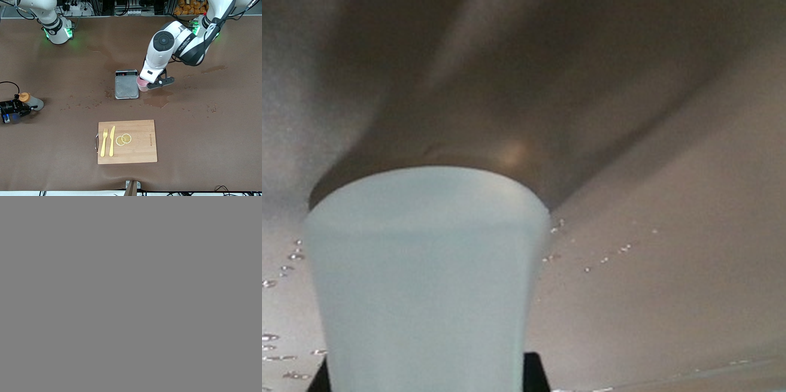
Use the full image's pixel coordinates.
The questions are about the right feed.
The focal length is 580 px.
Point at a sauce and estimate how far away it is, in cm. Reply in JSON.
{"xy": [425, 313], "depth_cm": 12.4}
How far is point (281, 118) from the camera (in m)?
0.117
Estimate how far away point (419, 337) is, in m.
0.123
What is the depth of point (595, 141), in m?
0.139
